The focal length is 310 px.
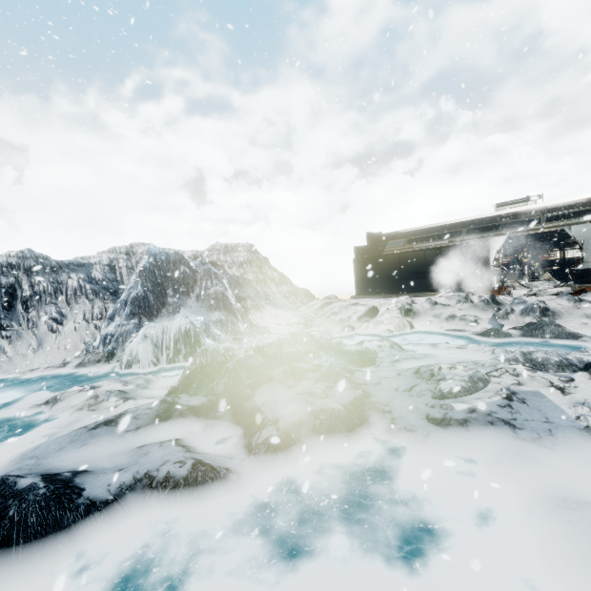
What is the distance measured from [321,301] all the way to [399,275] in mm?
5356

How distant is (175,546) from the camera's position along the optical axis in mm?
3262

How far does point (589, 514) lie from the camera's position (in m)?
2.91

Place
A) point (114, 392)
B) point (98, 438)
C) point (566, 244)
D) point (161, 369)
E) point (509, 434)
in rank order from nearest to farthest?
1. point (509, 434)
2. point (98, 438)
3. point (114, 392)
4. point (161, 369)
5. point (566, 244)

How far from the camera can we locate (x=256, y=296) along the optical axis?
62.6ft

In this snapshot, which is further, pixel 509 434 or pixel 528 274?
pixel 528 274

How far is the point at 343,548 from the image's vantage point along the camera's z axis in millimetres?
3054

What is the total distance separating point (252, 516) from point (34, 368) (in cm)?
1177

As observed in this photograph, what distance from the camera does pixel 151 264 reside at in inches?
657

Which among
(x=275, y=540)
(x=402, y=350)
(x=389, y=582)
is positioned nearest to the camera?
(x=389, y=582)

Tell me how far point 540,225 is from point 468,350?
1063cm

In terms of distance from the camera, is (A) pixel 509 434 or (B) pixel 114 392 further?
(B) pixel 114 392

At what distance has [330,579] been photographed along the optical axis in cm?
275

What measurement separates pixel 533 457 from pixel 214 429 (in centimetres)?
468

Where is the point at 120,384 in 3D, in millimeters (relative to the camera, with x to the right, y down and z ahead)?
(-4571, 2341, 8005)

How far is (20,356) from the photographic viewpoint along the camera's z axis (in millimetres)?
12359

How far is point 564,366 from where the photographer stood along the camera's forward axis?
238 inches

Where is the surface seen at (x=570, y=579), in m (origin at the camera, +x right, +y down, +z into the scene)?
(2.25, 2.32, 2.46)

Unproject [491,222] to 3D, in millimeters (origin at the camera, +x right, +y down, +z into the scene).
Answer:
(11500, -4255, 17818)

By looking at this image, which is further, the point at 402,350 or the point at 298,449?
the point at 402,350

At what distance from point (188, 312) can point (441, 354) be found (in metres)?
11.1

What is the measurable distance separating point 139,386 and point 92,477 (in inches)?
166

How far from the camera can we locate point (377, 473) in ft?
13.5
